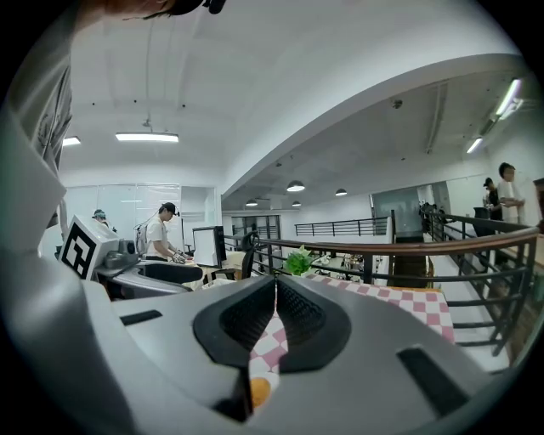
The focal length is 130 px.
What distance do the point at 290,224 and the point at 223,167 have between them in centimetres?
501.7

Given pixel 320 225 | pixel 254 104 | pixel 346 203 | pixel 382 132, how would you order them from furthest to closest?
pixel 320 225 → pixel 346 203 → pixel 382 132 → pixel 254 104

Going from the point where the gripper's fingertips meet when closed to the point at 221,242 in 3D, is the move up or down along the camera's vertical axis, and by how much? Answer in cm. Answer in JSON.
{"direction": "down", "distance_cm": 29.6}

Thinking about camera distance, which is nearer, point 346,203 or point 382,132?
point 382,132

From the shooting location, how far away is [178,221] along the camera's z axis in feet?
8.934

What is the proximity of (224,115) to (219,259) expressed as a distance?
9.990 ft

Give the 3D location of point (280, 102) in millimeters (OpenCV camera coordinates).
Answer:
(76, -1510, 1397)

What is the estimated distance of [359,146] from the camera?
11.133 feet

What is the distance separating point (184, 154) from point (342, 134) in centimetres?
433.5

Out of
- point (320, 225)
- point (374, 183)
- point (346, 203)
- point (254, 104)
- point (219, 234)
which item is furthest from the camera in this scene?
point (320, 225)

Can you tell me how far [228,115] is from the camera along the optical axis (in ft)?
7.989

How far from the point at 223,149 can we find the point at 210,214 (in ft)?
6.541

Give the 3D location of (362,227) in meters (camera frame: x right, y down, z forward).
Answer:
(4.379, 0.640, 5.696)

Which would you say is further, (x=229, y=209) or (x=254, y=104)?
(x=229, y=209)

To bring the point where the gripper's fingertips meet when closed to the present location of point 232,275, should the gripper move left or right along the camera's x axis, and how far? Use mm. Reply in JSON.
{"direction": "left", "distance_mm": 521}

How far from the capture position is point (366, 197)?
5.355m

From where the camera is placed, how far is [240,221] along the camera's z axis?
6.369 m

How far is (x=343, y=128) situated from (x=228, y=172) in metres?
3.199

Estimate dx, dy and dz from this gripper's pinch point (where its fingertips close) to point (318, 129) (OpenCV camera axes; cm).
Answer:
(45.5, -93.8, 104.7)

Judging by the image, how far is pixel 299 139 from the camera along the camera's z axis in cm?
133.7

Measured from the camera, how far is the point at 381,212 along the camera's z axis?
502.2 centimetres

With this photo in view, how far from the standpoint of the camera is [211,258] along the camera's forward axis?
49.31 inches

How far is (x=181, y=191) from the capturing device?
2.897m

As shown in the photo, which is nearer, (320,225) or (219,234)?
(219,234)

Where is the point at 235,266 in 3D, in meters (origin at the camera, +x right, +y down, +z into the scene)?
(-0.498, 0.658, 1.521)

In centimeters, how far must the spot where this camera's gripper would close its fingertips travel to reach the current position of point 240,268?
167.2

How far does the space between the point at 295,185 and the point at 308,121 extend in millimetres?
2448
